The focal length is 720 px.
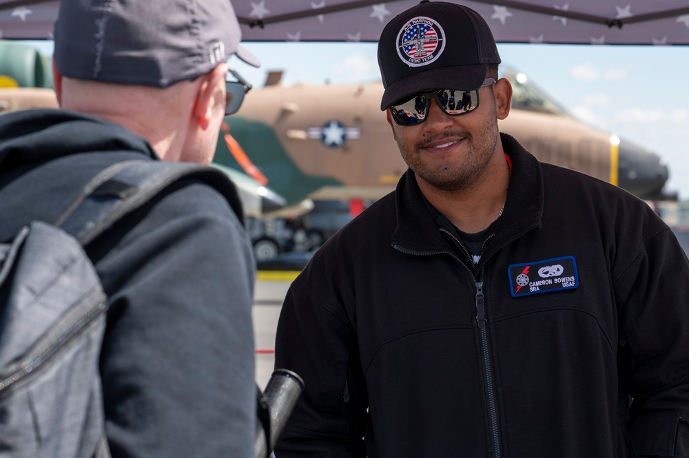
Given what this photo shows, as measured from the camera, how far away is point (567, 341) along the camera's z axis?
6.82ft

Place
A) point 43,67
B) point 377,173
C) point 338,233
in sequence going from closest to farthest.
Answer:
point 338,233 < point 377,173 < point 43,67

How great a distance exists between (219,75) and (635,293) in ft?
4.86

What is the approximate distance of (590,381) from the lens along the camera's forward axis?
2.06 m

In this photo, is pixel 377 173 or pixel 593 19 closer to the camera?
pixel 593 19

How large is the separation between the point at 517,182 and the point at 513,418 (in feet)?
2.42

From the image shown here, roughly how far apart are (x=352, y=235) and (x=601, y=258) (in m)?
0.78

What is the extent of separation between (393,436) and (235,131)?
1535 centimetres

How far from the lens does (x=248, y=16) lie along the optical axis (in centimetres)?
355

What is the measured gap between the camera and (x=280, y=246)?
797 inches

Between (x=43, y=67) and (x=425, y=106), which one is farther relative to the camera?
(x=43, y=67)

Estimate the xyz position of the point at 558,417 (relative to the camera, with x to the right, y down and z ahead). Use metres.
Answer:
(0.60, 0.53, 2.04)

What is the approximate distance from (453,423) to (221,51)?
4.31 feet

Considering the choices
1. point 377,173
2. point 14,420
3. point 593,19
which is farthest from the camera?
point 377,173

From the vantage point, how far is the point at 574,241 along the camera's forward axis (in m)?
2.21

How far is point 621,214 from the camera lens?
7.30 ft

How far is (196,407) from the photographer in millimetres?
979

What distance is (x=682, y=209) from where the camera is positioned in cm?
7231

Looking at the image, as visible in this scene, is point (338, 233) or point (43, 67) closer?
point (338, 233)

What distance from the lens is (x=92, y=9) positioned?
1.18 metres

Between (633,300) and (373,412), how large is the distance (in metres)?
0.85

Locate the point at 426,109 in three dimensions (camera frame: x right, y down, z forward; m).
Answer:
(0.27, -0.39, 2.38)

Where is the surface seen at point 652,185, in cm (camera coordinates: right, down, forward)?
(683, -96, 1605)
